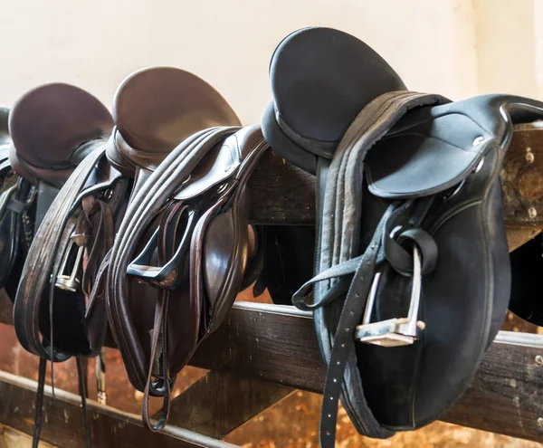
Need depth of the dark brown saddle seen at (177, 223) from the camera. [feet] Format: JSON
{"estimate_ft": 4.3}

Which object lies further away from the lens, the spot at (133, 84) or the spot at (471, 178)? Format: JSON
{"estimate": "spot at (133, 84)"}

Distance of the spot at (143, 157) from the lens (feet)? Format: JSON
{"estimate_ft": 4.8}

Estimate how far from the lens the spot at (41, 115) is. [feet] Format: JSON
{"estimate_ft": 5.8}

